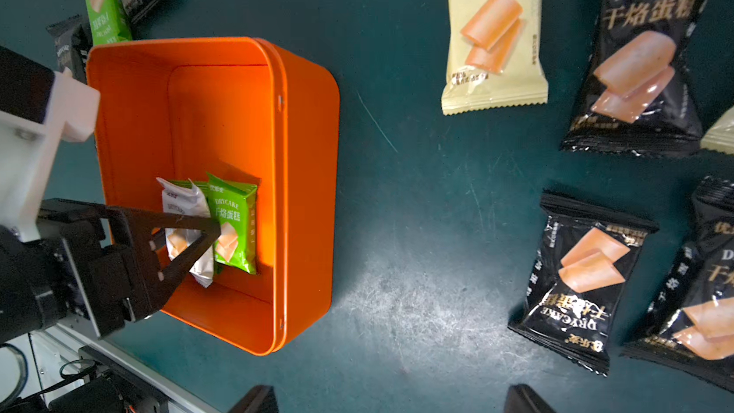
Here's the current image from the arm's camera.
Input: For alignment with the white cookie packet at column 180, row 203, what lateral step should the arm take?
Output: 0.172 m left
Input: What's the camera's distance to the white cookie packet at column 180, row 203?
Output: ~0.244 m
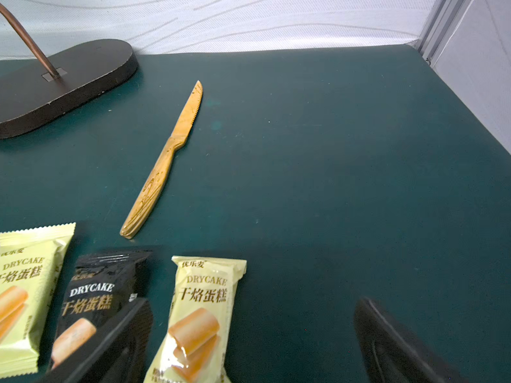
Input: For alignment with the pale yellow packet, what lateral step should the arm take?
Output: 0.033 m left
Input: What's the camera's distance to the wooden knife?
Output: ~0.228 m
